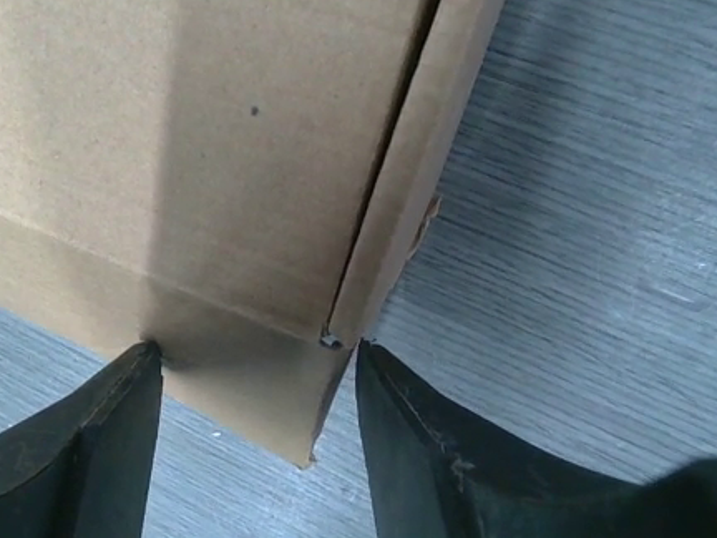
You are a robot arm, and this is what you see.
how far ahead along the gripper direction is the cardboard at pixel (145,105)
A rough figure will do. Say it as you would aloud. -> two centimetres
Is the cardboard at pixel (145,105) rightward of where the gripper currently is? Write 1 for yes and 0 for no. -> 0
